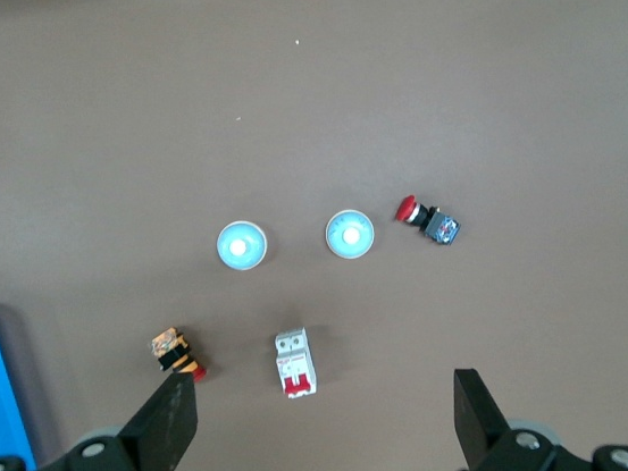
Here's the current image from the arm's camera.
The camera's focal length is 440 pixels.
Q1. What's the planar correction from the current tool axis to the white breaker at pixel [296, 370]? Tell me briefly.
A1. You'd move 0.054 m left and 0.165 m down.

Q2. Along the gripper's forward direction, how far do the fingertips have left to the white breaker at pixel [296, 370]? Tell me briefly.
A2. 0.348 m along the approach axis.

